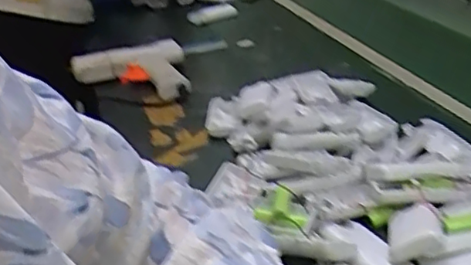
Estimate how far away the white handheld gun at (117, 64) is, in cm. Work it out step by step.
Opposite edges: (74, 78), (184, 58)
Physical size ≈ 16.9 cm
Apparent size = √((184 - 74)² + (78 - 58)²) = 112 px
Focal length ≈ 590 px
Distance from the camera = focal length · physical size / apparent size = 590 · 16.9 / 112 = 89.0 cm
